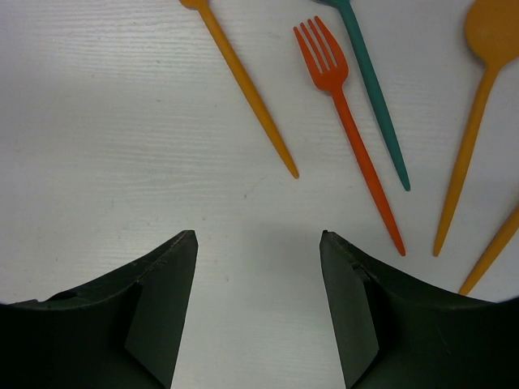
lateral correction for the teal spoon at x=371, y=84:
Right
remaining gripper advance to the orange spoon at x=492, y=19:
0.12 m
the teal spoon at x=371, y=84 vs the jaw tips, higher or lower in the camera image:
Higher
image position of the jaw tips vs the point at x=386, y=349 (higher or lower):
Higher
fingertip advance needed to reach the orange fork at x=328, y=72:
0.11 m
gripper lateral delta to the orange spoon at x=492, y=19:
Right by 0.14 m
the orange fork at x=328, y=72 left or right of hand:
Right
